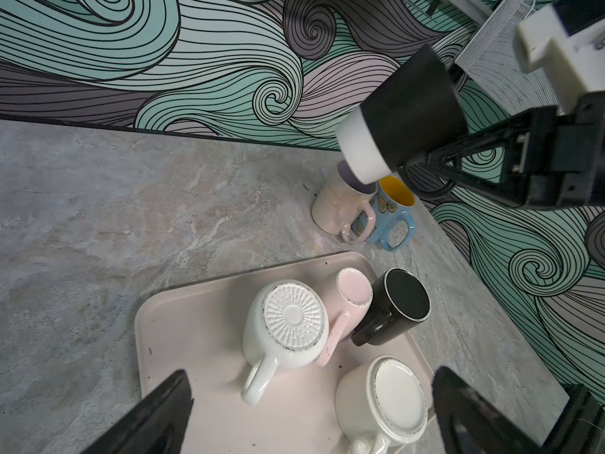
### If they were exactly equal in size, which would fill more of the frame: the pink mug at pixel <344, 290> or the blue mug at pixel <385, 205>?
the pink mug

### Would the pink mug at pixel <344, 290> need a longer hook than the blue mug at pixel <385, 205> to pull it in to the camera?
no

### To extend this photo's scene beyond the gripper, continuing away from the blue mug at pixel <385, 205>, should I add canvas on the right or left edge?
left

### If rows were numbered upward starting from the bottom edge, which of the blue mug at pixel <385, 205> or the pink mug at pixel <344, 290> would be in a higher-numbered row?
the blue mug

